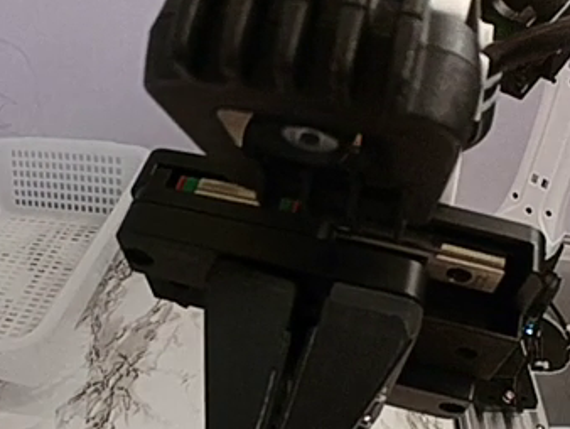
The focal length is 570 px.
depth reading for the point at (59, 230)	0.707 meters.
camera range gap the point at (419, 352) over the point at (322, 348)	0.039 meters.
lens-to-point at (274, 424) distance	0.109 meters.
real distance the point at (322, 348) to the point at (419, 352)	0.050 meters.
